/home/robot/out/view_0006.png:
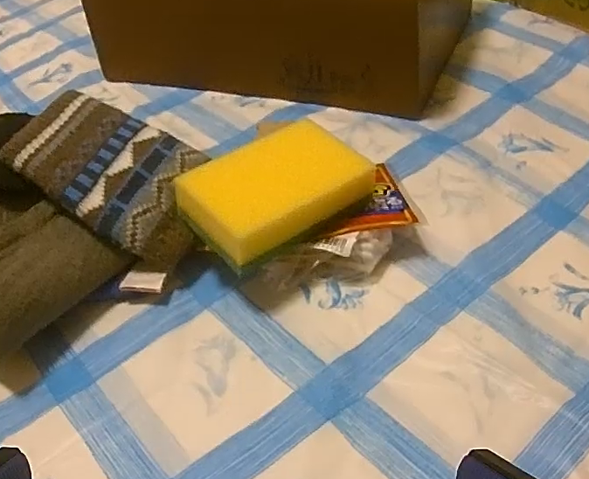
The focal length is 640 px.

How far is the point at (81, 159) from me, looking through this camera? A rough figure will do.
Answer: About 422 mm.
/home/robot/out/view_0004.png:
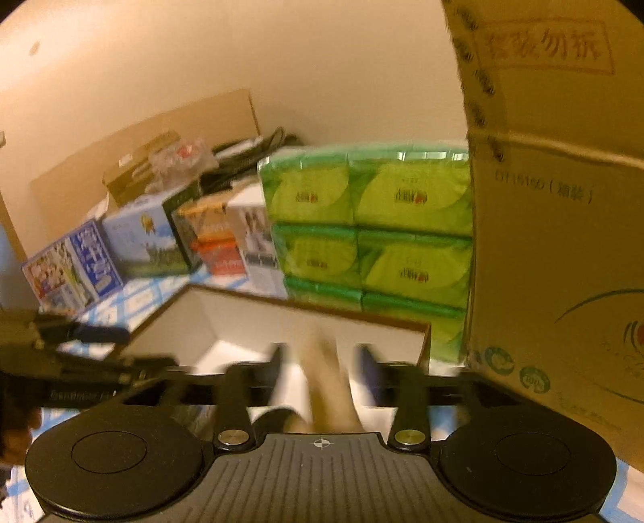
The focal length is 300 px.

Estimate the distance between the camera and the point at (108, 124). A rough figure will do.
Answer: About 1123 mm.
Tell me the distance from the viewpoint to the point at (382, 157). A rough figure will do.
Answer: About 279 mm.
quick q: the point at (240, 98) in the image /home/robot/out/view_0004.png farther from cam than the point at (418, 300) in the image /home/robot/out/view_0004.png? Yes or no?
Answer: Yes.
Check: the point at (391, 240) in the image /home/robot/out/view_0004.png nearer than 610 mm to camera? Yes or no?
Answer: Yes.
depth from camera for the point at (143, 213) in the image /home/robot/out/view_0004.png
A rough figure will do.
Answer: About 633 mm.
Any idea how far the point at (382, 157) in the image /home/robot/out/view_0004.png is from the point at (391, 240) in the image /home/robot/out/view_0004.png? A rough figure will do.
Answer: About 88 mm.
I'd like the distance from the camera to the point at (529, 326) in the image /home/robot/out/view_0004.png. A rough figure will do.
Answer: About 223 mm.
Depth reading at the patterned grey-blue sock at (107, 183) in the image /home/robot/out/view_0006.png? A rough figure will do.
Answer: About 418 mm.
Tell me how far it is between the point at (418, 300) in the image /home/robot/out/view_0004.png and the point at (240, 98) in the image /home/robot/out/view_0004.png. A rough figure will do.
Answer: About 1646 mm.
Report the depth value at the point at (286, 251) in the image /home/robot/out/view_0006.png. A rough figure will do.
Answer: About 406 mm.
